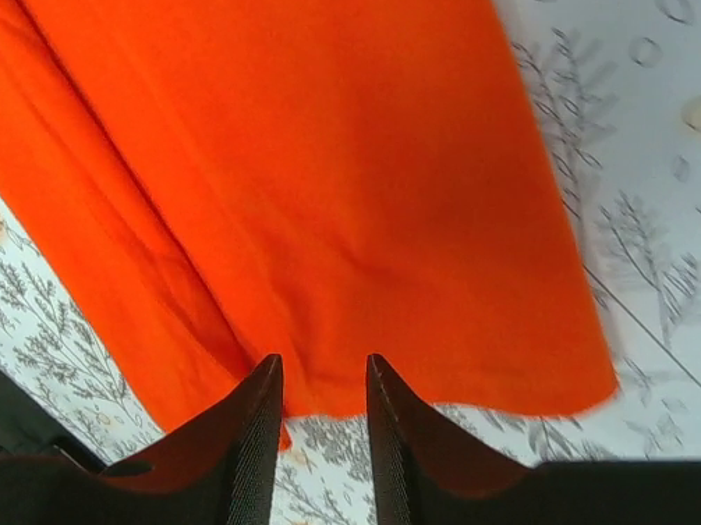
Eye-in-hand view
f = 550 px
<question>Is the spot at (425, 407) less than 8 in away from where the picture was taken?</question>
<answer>yep</answer>
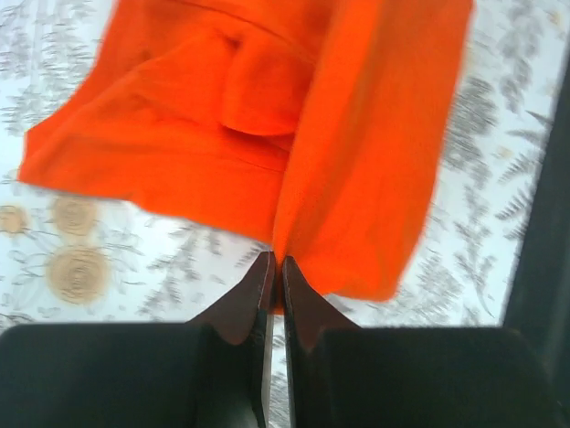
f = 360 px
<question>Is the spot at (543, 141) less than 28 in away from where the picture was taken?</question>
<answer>yep</answer>
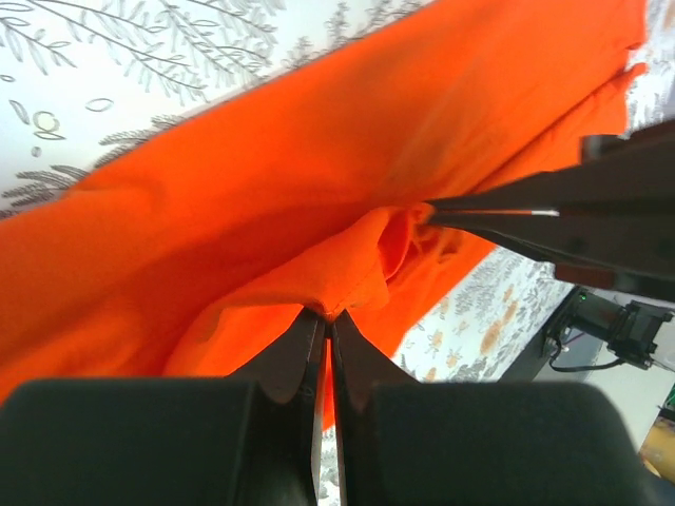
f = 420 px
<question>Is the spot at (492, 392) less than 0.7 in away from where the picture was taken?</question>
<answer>nope</answer>
